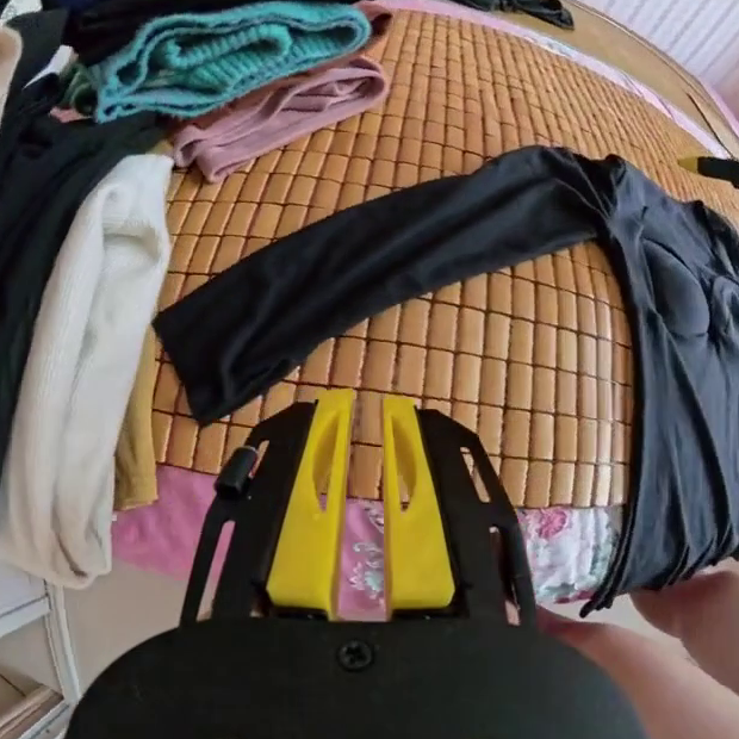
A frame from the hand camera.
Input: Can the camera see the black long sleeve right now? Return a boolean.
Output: true
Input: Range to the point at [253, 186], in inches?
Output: 12.9 inches
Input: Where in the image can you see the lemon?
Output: not in the image
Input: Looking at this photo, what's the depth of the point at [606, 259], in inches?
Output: 13.9 inches
